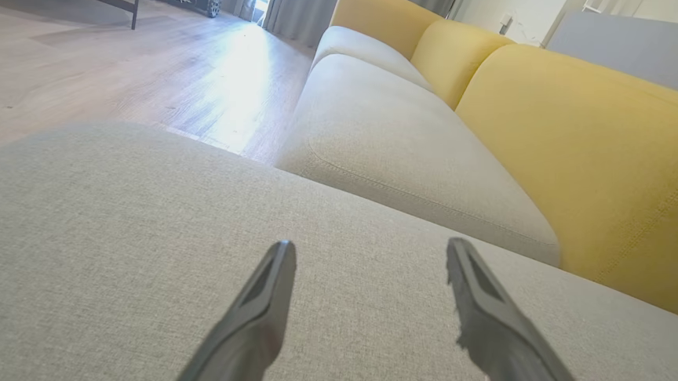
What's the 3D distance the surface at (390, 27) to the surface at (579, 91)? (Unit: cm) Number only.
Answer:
202
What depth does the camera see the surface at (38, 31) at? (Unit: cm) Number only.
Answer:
154
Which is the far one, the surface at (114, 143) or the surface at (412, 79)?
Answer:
surface at (412, 79)
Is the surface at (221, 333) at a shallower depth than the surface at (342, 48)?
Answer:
yep
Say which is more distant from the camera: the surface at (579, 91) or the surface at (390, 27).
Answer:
surface at (390, 27)
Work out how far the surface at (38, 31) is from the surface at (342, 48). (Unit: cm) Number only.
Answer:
119
